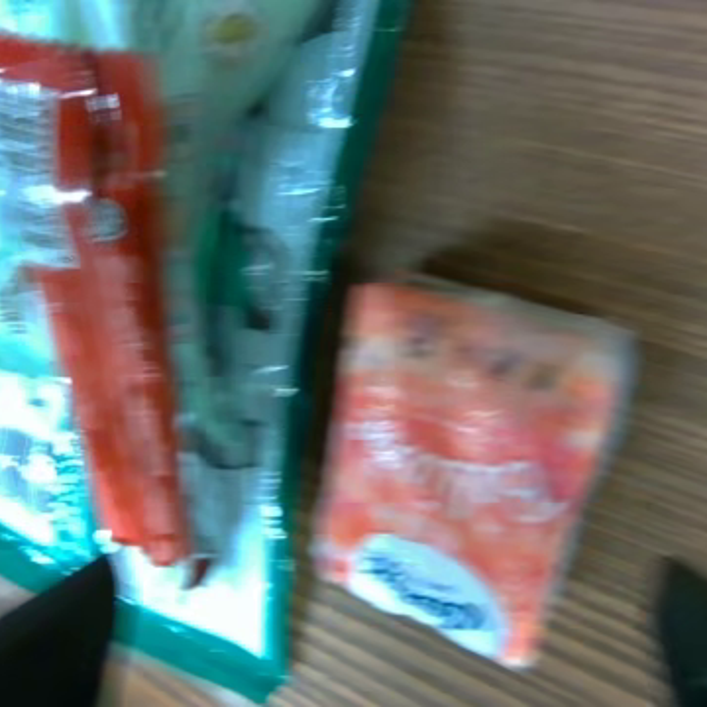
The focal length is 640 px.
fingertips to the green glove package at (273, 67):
10.1 cm
